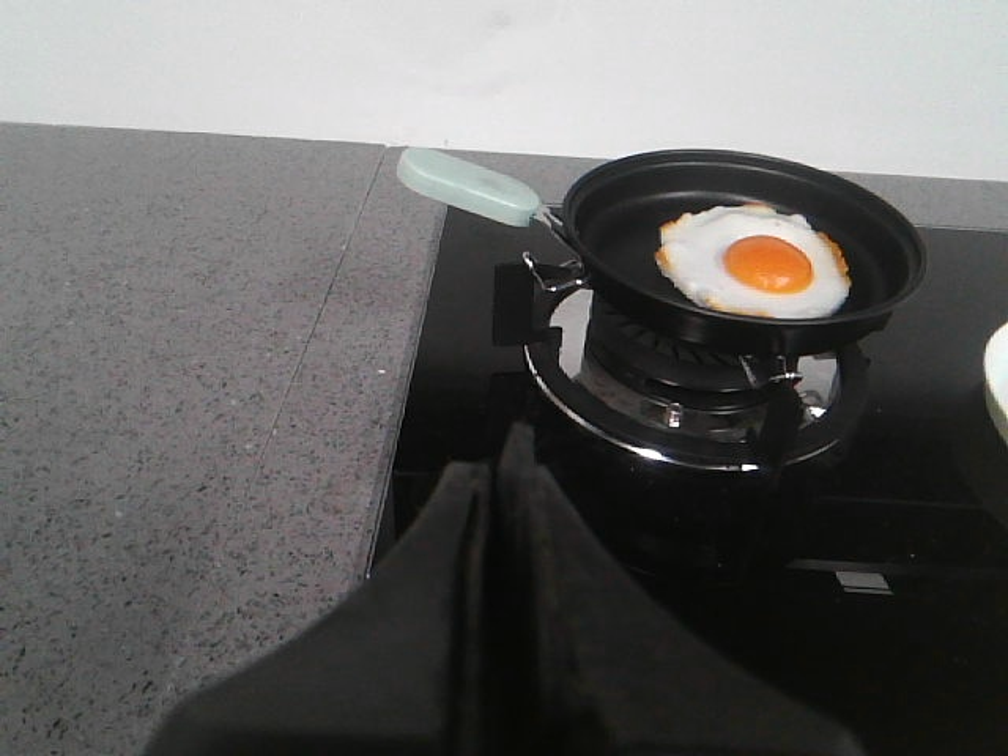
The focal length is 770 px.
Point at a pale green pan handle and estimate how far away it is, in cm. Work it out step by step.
Position in the image: (468, 185)
Edges: (398, 161), (547, 216)
Size in the image = sqrt((547 - 398)^2 + (216 - 161)^2) = 159 px
True size: about 7.2 cm
Depth = focal length * true size / size in the image = 770 * 7.2 / 159 = 34.9 cm
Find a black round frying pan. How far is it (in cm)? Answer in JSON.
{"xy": [627, 233], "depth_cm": 40.9}
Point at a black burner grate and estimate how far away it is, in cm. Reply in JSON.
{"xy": [693, 380], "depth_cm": 36.4}
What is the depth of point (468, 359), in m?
0.41
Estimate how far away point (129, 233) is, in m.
0.51
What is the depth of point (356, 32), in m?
0.59
